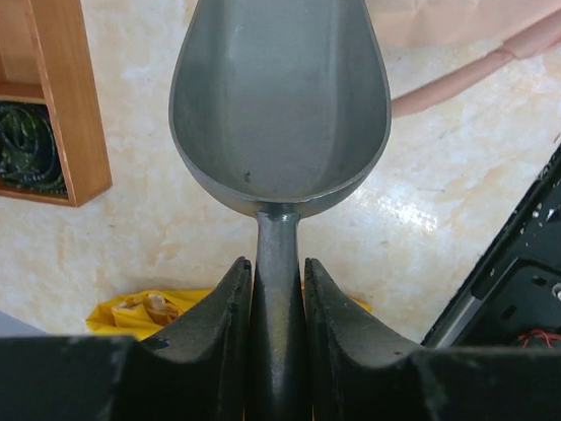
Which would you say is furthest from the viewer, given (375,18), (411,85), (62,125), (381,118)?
(62,125)

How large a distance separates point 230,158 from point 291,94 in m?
0.041

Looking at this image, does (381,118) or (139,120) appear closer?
(381,118)

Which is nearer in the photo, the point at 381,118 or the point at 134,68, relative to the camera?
the point at 381,118

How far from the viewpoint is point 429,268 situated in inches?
12.69

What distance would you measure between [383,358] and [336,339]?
0.015 m

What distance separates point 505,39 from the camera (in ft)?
0.546

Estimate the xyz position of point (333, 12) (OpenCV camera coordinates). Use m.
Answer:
(0.024, -0.089, 0.179)

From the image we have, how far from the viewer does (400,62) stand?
263mm

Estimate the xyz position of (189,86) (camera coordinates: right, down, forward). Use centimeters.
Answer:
(-3.6, -4.9, 15.9)

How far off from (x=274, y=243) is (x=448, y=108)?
7.72 inches

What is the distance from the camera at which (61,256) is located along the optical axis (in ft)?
1.422

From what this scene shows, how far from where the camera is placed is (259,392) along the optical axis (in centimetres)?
10.7

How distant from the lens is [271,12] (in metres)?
0.183

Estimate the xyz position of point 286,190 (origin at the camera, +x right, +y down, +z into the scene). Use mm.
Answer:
(3, -8, 167)

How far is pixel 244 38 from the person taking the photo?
0.182 meters

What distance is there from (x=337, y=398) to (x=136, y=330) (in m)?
0.322

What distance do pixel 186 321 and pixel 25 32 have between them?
0.344m

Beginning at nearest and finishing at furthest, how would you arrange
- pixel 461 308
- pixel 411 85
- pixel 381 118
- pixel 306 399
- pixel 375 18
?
pixel 306 399, pixel 381 118, pixel 375 18, pixel 411 85, pixel 461 308

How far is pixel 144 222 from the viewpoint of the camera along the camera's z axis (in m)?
0.381

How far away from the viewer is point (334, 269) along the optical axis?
34.7cm

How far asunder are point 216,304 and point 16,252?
1.496ft

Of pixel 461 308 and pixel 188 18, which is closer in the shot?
pixel 188 18
